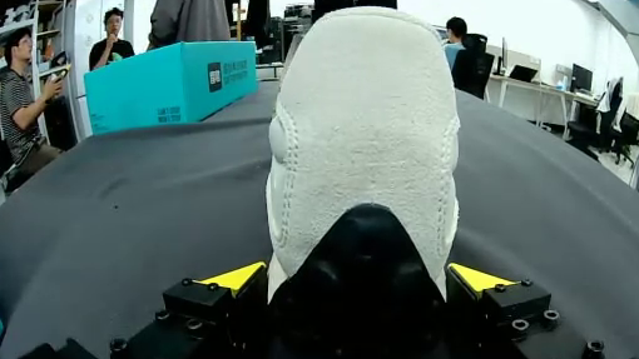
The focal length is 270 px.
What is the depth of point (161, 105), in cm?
33.9
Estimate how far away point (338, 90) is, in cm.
8.1
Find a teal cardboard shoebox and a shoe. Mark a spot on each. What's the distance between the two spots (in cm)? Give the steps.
Teal cardboard shoebox: pixel (181, 81), depth ≈ 32.7 cm
Shoe: pixel (365, 124), depth ≈ 8.0 cm
Offset in the image plane ≈ 30.3 cm
Depth offset = 32.7 - 8.0 = 24.7 cm
Straight-line distance = √(offset in the image plane² + depth offset²) = √(30.3² + 24.7²) = 39.1 cm
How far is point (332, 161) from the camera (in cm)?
8.1
